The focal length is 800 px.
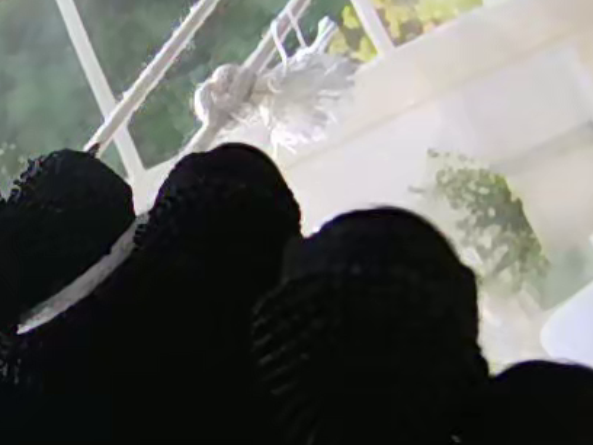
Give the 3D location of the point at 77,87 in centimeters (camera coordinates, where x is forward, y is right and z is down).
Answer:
(64.9, -18.2, -11.3)

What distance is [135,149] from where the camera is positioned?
0.65 meters

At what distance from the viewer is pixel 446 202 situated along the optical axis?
0.63 m

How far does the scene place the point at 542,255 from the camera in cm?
61.1

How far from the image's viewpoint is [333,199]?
25.09 inches

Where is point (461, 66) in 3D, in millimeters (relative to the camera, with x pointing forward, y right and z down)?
(634, 113, -113)

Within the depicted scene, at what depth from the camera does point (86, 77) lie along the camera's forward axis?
25.59 inches

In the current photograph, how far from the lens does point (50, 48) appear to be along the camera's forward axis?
2.163 feet

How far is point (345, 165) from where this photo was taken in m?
0.64

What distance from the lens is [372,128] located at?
0.64 metres

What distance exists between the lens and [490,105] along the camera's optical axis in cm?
62.8

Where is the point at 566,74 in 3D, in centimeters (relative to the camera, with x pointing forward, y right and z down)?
(62.5, 18.0, -10.2)
